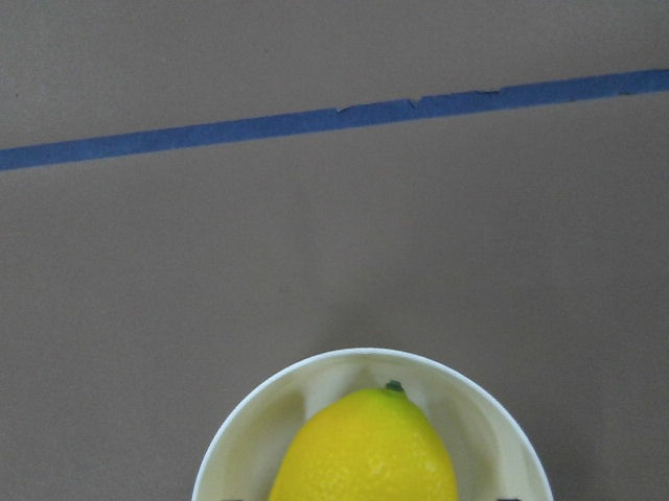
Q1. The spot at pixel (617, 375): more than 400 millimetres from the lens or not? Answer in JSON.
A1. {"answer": false}

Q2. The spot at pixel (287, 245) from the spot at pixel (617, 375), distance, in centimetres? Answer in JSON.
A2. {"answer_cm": 14.4}

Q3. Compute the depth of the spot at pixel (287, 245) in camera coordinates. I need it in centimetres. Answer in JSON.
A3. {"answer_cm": 20.7}

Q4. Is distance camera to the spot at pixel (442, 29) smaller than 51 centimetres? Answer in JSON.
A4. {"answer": true}

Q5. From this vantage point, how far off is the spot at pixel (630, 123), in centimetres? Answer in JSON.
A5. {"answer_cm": 20.0}

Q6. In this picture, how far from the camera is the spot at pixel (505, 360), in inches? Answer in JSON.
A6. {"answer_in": 7.8}

